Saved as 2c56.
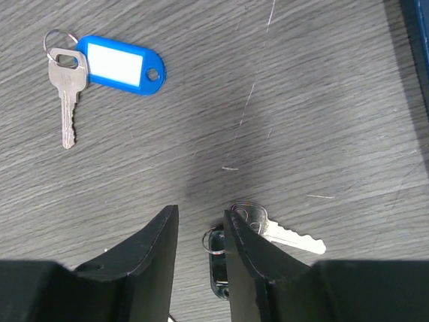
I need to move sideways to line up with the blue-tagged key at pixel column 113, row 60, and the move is 4 cm to the left.
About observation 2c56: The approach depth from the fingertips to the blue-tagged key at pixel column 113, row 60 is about 6 cm.
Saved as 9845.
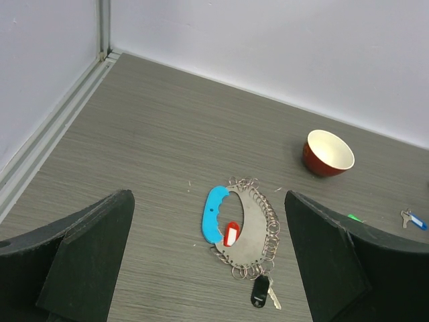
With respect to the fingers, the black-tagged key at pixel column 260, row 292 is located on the right.
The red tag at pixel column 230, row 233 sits 31 cm from the gripper's fingertips.
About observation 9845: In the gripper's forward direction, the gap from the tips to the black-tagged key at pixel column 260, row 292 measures 2 cm.
